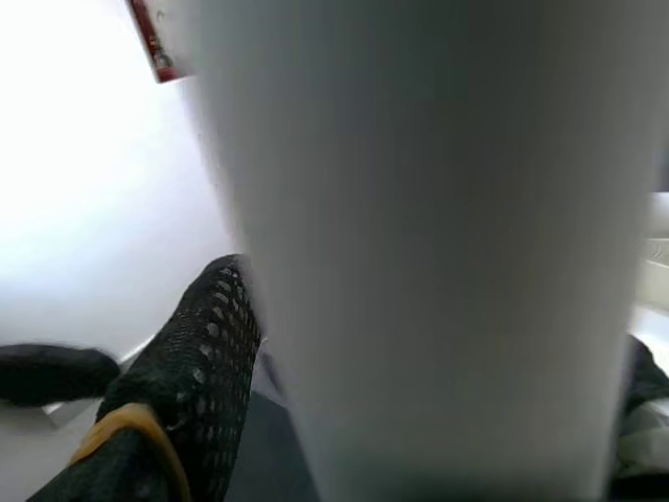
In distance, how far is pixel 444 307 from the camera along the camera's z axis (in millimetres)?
46

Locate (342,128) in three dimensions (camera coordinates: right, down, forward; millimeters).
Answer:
(1, -11, 40)

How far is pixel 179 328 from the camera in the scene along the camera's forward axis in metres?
0.065

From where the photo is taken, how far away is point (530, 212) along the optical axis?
0.135 feet

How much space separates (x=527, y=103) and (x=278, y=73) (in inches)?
0.91

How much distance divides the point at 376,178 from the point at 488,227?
0.012 metres

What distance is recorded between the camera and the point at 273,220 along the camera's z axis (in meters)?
0.047

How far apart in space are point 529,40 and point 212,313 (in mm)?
57

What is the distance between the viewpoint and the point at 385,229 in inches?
1.69

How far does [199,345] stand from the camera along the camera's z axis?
0.203 ft

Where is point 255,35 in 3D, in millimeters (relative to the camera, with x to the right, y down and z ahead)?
(-7, -20, 39)

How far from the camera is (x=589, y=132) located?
3.9cm

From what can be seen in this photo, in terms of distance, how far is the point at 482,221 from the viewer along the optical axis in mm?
42

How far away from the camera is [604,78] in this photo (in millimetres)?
38

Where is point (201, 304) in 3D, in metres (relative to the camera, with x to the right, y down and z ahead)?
(-0.022, 0.009, 0.070)
